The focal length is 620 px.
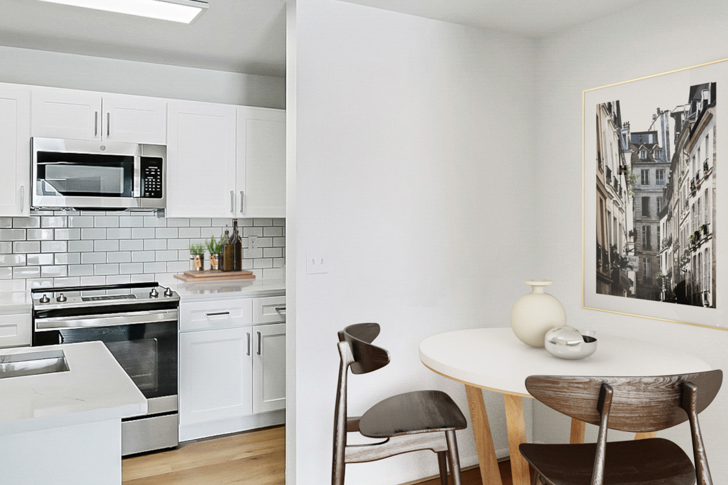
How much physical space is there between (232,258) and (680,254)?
2.94 m

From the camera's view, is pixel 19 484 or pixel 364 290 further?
pixel 364 290

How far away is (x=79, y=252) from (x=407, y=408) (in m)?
2.59

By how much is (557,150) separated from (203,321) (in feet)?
7.70

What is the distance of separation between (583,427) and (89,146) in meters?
3.16

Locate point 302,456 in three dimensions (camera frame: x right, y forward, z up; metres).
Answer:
(-0.29, 3.00, -1.00)

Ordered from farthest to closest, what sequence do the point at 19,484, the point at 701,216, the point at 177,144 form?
the point at 177,144, the point at 701,216, the point at 19,484

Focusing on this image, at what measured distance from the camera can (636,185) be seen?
9.97 feet

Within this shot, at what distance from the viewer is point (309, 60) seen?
115 inches

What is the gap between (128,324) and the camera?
141 inches

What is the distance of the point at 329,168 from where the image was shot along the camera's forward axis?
3001mm

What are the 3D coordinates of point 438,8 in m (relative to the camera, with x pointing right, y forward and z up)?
(0.38, 3.08, 1.20)

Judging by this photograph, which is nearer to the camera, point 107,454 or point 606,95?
point 107,454

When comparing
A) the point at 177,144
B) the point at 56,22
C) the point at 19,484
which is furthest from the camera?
the point at 177,144

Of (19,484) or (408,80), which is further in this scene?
(408,80)

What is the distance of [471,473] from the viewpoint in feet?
11.2

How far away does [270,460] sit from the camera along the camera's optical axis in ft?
11.7

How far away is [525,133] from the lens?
3.61 metres

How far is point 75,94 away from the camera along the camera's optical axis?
3.73 metres

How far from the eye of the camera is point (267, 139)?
434cm

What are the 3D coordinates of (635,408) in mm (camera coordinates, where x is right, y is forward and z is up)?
(793, 1837, -481)

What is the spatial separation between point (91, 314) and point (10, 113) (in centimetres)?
127

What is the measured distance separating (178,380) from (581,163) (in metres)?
2.64
